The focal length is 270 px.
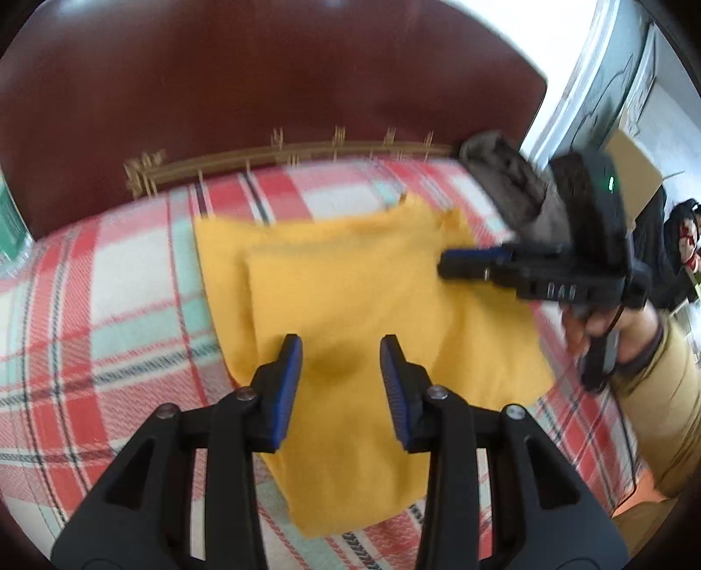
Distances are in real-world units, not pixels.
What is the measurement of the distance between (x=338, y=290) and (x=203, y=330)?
0.10 meters

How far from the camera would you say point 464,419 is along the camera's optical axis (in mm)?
67

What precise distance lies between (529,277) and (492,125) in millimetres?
413

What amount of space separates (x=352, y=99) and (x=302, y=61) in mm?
82

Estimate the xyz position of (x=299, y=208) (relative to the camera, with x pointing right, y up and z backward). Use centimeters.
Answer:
(-4.3, 7.1, -25.1)

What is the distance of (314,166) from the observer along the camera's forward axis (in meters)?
0.30

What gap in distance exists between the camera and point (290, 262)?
168 mm

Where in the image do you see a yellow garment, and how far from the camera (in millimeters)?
(350, 281), 175 millimeters

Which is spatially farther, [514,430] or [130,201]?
[130,201]

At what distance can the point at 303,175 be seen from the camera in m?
0.29

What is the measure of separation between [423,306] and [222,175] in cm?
24.3

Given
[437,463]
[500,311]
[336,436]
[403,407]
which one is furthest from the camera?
[500,311]

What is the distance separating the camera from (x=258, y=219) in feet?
0.76

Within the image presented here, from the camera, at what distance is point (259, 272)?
0.16 m

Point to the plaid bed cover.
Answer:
(109, 307)

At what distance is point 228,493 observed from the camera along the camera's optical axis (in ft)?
0.14

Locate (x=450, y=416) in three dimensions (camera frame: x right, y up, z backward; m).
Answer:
(0.032, -0.040, -0.069)

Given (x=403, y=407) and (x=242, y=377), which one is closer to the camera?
(x=403, y=407)

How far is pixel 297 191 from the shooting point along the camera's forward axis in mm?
267
